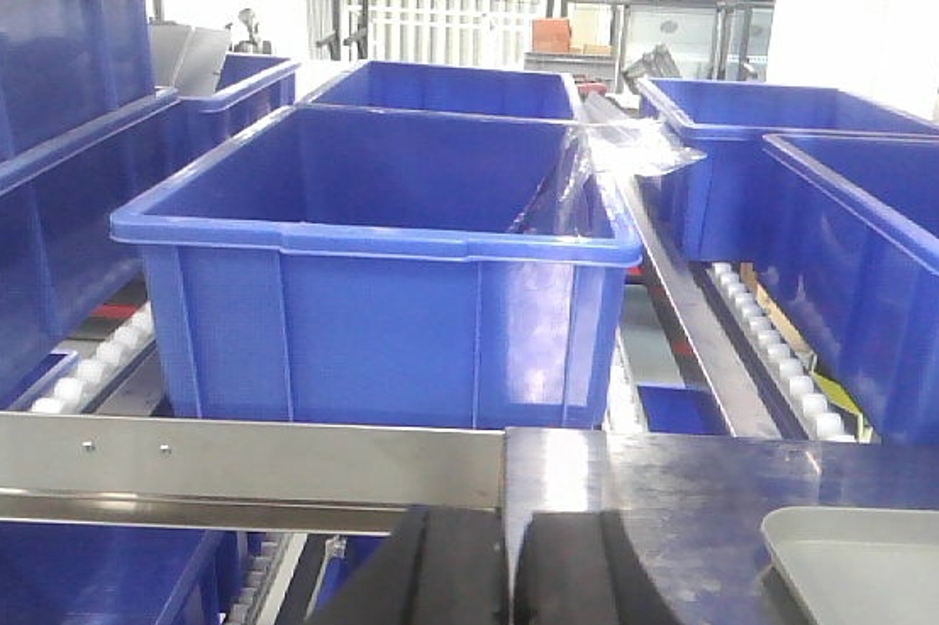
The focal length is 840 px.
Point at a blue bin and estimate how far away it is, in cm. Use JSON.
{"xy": [343, 270], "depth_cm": 56.0}
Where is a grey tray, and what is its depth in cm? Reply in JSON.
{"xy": [888, 583], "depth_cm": 41.0}
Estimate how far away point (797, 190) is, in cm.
87.8
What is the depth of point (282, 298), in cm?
56.8
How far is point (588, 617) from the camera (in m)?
0.090
